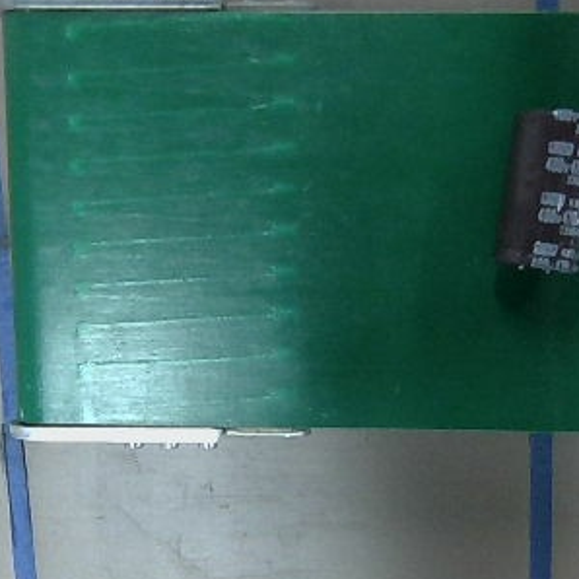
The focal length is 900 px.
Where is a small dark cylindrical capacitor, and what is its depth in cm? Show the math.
Position in the image: (556, 148)
Edges: (538, 268), (562, 109)
Size in the image = sqrt((562 - 538)^2 + (268 - 109)^2) = 161 px
True size ≈ 5.4 cm
Distance = focal length * true size / size in the image = 900 * 5.4 / 161 = 30.2 cm
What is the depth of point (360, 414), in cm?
34.0
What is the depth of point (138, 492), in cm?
41.9
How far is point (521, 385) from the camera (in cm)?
33.8
